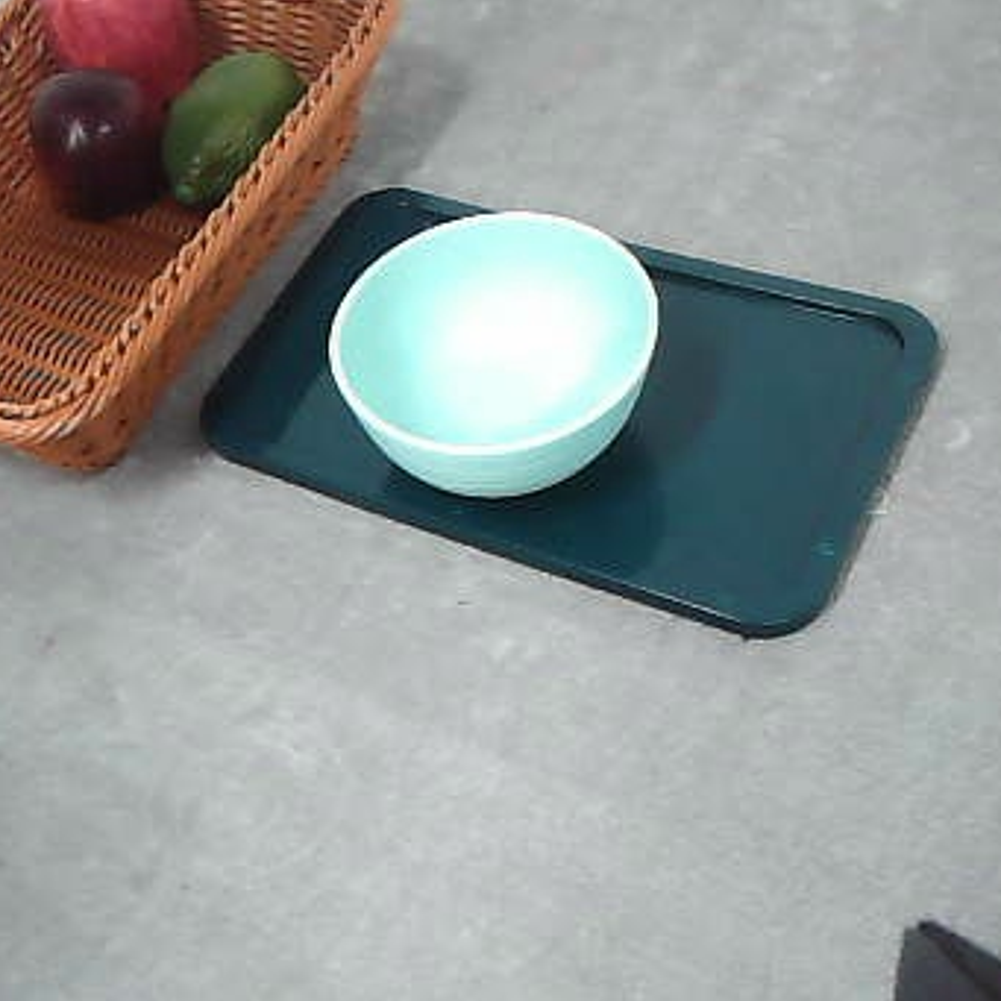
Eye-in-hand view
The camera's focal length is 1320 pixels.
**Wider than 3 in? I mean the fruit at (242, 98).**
No

